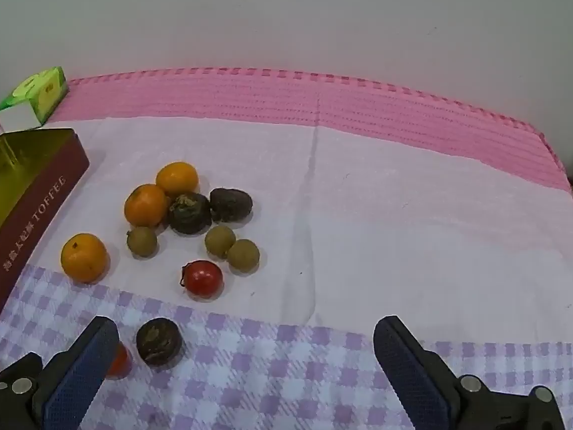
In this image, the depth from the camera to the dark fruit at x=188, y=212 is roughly 25.5 cm.
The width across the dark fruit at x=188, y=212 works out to 3.6 cm.
